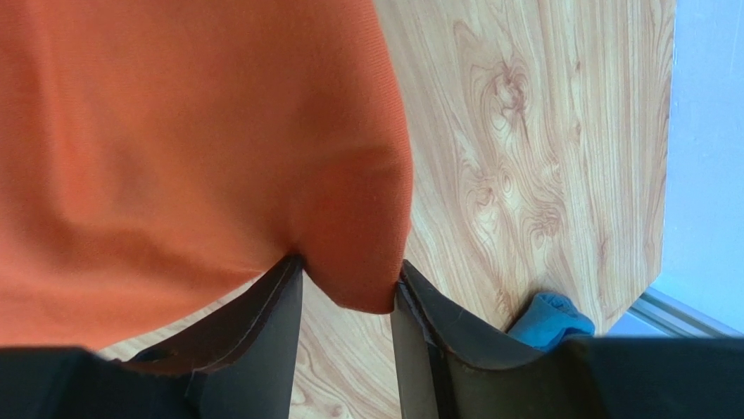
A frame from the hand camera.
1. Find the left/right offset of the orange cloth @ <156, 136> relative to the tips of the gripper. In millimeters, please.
left by 59 mm
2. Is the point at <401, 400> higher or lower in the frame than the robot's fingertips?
lower
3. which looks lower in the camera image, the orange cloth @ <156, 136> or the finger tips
the finger tips
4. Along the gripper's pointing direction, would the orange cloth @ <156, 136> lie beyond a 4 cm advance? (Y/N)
N
